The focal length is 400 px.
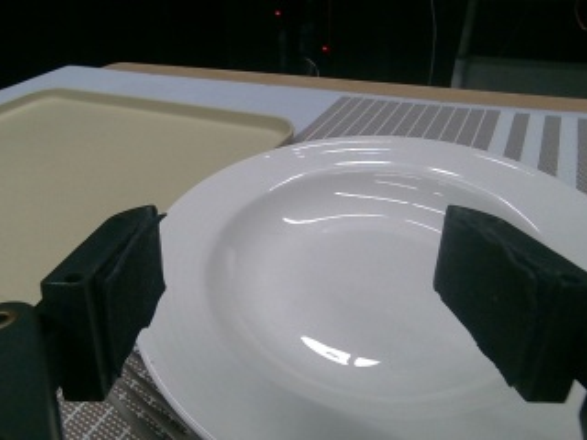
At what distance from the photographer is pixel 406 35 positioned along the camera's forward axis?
1.534m

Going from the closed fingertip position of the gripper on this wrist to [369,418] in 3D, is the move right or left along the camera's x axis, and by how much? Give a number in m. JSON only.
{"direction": "right", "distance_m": 0.022}

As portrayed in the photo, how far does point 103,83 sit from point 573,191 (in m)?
0.561

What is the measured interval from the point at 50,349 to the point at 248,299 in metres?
0.130

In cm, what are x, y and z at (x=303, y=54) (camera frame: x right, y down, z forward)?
(4.3, -75.8, 182.2)

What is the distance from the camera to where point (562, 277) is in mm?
70

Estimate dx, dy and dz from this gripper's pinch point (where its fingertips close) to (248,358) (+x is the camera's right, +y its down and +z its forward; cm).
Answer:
(-1.8, 4.5, 3.4)

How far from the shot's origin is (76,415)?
156mm

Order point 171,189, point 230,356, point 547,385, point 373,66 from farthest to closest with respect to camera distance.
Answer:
point 373,66 → point 171,189 → point 230,356 → point 547,385

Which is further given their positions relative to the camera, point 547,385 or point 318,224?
point 318,224

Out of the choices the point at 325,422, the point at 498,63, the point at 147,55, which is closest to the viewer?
the point at 325,422

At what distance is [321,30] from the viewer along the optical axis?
1.746m

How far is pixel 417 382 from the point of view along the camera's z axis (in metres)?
0.155

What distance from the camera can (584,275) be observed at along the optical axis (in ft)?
0.232

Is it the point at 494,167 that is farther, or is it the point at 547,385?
the point at 494,167

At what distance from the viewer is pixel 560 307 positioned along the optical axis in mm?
69

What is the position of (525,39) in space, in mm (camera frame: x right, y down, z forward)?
(765, -599, 1364)

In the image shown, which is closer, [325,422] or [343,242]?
[325,422]

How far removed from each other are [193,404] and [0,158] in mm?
362

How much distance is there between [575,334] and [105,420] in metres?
0.161

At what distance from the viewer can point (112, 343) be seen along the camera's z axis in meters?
0.068

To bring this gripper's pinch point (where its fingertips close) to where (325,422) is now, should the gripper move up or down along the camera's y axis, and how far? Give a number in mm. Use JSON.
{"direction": "down", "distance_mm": 55}

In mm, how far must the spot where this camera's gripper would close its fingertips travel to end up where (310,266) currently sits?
99

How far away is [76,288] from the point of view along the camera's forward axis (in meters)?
0.062

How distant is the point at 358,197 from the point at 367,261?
4.7 cm

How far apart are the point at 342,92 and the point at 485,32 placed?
1.255 meters

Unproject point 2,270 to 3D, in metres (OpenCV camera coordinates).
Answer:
(-0.176, 0.031, 0.228)
